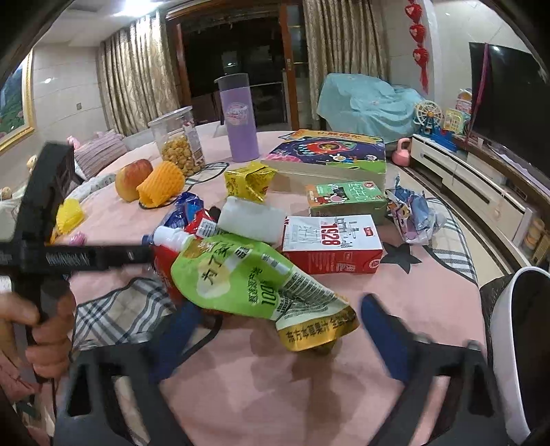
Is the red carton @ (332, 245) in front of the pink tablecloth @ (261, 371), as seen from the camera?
No
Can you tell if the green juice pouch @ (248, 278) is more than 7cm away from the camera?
Yes
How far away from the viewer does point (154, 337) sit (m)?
0.064m
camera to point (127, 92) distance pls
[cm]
165.5cm
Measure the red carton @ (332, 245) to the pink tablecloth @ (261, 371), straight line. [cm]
11.1cm
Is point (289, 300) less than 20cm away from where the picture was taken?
Yes
